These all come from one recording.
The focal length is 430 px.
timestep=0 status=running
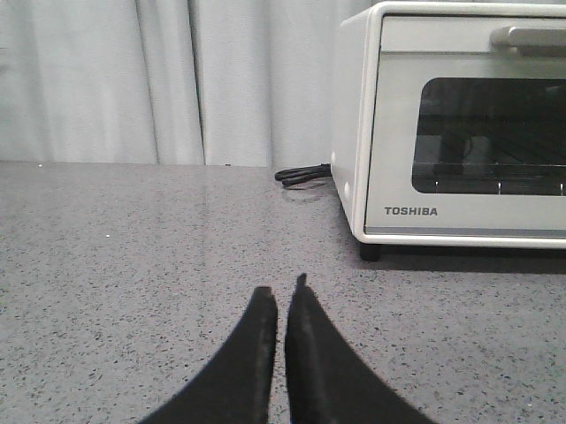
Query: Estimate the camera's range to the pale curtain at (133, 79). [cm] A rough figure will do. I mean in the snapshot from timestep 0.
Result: 63
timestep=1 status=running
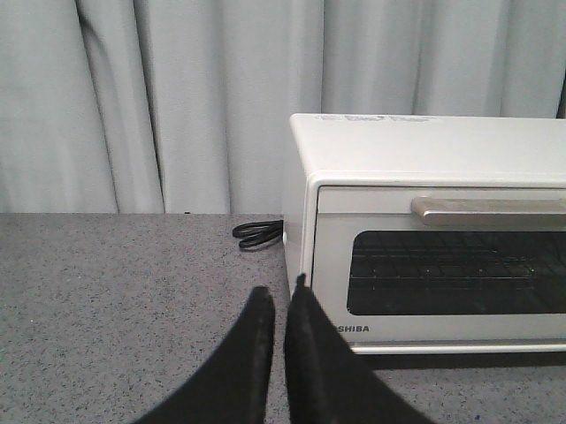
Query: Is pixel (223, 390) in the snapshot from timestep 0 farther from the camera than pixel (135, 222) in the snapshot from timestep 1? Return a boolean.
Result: false
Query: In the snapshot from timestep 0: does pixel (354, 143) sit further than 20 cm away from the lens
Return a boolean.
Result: true
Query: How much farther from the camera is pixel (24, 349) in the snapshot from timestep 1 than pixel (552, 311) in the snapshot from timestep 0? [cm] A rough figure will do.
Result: 12
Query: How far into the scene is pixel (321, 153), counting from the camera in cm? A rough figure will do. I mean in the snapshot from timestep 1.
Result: 38
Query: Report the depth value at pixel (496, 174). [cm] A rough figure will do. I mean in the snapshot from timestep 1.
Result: 34
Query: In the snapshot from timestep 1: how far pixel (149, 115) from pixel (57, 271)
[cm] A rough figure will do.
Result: 25
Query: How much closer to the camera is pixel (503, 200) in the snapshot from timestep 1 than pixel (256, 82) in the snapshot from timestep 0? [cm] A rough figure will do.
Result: 29
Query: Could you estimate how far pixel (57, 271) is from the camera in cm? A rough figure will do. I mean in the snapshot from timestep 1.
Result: 55
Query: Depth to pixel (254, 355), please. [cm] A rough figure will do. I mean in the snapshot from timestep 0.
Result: 8
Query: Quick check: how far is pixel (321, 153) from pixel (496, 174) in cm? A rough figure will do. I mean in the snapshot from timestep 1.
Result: 14
